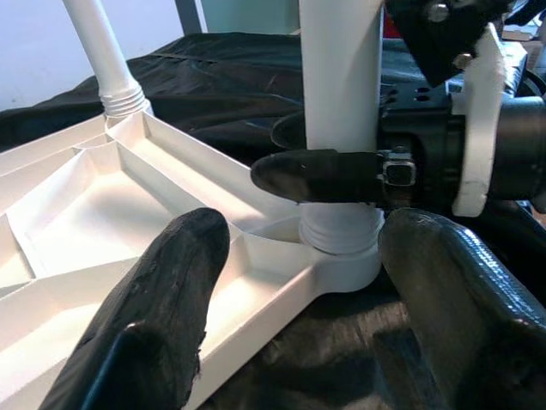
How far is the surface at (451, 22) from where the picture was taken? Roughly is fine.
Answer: 12 centimetres
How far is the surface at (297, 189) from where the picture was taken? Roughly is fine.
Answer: 17 centimetres
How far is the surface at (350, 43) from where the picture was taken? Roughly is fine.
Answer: 14 centimetres
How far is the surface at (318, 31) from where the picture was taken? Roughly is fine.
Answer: 15 centimetres
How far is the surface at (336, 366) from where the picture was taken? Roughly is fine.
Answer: 18 centimetres
